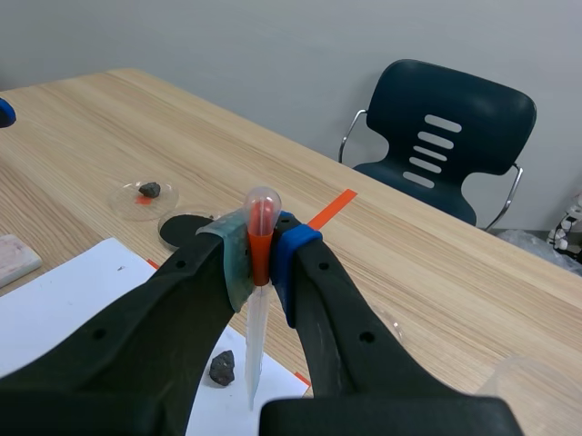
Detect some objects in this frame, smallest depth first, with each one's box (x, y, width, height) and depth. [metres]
clear petri dish: [477, 357, 105, 79], 0.279 m
dark gray rock: [209, 350, 26, 36], 0.321 m
white paper sheet: [0, 239, 307, 197], 0.350 m
clear petri dish: [370, 304, 35, 41], 0.405 m
clear petri dish: [157, 205, 65, 47], 0.467 m
clear petri dish: [108, 177, 71, 45], 0.498 m
dark gray rock: [138, 182, 23, 16], 0.501 m
dark green chair: [339, 60, 198, 170], 1.075 m
clear plastic bag: [497, 230, 85, 46], 1.698 m

